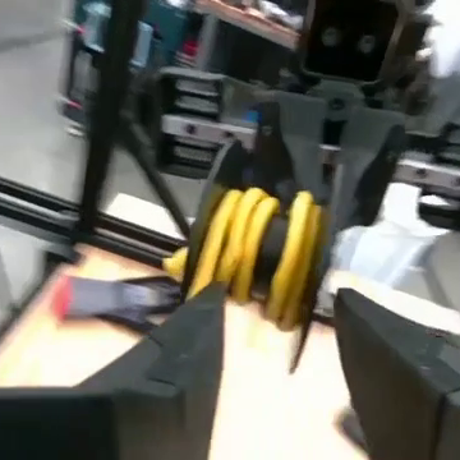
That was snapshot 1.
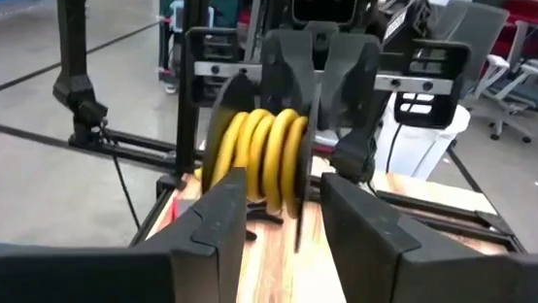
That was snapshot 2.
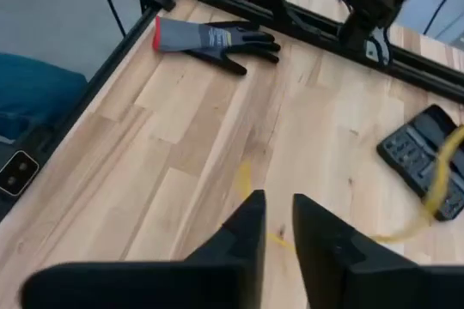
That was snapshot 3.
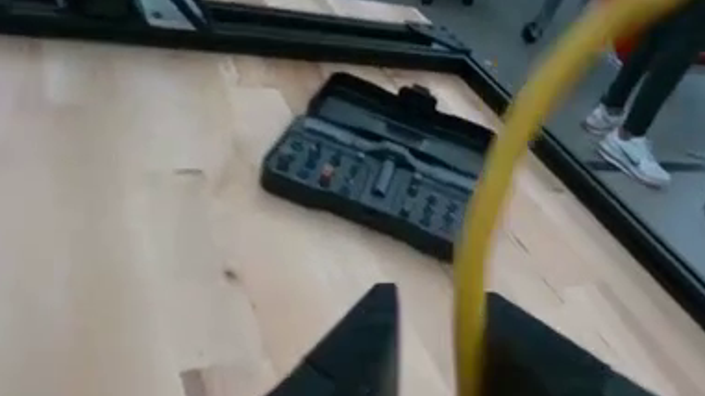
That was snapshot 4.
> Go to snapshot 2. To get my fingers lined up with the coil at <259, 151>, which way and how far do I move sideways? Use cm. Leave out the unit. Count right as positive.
-0.9
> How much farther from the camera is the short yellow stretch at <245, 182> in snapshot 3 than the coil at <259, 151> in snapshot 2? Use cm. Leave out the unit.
28.1
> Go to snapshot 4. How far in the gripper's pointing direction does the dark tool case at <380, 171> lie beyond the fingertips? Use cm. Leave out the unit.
31.4
